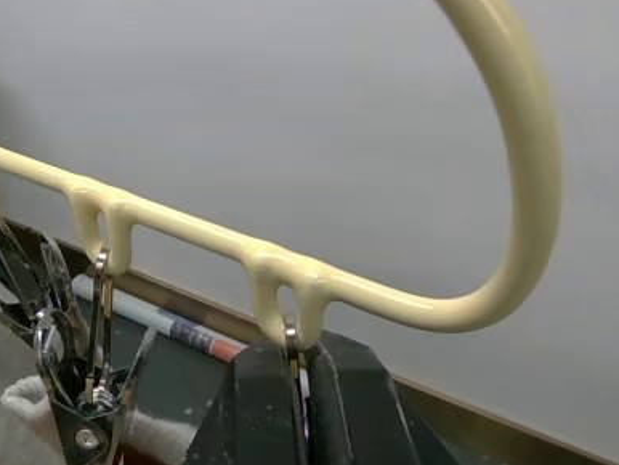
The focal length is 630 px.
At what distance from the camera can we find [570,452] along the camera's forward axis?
3.385 ft

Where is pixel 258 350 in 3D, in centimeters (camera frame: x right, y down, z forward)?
(-0.7, 1.7, 8.7)

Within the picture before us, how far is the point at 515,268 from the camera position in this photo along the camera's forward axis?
8.4cm

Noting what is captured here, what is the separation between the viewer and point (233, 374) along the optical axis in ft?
0.270

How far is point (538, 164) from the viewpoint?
71mm

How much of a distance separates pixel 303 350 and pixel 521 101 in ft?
0.152

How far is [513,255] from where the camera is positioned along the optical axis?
0.275 ft

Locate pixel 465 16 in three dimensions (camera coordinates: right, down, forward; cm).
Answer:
(1.5, -2.1, 6.6)

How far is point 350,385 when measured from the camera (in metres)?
0.078

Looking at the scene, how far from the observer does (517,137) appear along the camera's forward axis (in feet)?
0.229

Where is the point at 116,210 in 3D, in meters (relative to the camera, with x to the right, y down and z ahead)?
(-0.034, -0.004, 0.108)

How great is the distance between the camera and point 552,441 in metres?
1.043

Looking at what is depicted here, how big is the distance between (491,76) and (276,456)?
1.78 inches

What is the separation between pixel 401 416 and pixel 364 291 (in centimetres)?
2.5

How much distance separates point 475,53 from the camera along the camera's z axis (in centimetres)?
7.1
